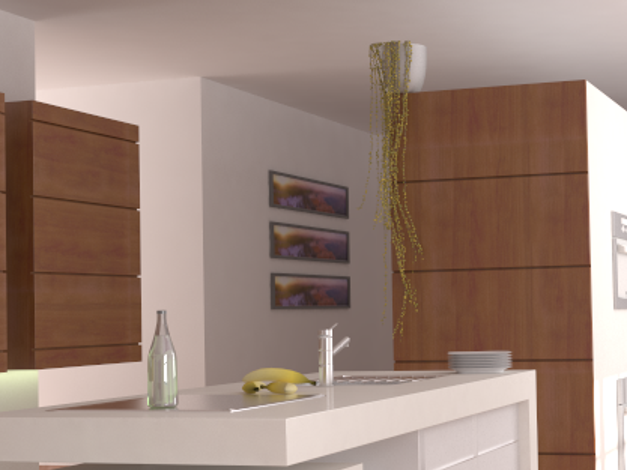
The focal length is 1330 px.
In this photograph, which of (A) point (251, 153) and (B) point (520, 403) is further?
(A) point (251, 153)

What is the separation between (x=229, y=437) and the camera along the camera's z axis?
286cm

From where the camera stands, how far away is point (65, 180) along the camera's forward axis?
20.7ft

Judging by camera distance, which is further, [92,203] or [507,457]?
[92,203]

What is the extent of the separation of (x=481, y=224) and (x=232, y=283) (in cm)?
311

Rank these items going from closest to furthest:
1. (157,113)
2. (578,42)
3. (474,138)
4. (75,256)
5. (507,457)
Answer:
1. (507,457)
2. (474,138)
3. (75,256)
4. (578,42)
5. (157,113)

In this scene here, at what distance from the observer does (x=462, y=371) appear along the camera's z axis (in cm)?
461

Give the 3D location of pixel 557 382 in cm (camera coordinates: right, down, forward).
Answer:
(104, 63, 562)

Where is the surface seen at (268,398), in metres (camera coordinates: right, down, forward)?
(-0.11, 0.42, 3.43)

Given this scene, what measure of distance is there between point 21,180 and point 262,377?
2.71 meters

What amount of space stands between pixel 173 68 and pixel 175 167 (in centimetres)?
66

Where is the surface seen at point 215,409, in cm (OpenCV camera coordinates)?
(-22, 40, 309)

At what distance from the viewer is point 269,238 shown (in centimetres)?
914

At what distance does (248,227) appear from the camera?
29.1ft

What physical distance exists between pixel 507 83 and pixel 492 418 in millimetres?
4583

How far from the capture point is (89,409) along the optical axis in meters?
3.22

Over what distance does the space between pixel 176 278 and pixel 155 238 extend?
0.96 ft

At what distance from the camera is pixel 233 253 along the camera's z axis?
865 centimetres

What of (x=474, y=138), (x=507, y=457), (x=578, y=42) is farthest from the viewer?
(x=578, y=42)

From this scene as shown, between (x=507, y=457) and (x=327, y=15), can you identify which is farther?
(x=327, y=15)

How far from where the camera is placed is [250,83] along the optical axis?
28.1 feet

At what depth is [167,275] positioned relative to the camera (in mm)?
8363

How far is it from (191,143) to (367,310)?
2946 mm
